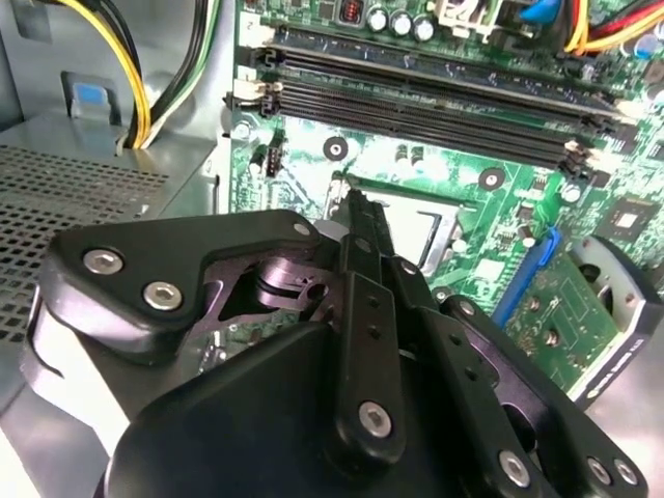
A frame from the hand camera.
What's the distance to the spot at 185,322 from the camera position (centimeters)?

6.9 cm

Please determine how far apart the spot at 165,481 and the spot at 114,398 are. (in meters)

0.019 m

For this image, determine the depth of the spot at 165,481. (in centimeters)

4.9 cm

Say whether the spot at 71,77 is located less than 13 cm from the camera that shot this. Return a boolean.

False

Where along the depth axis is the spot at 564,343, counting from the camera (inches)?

7.0 in

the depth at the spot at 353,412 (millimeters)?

62 mm

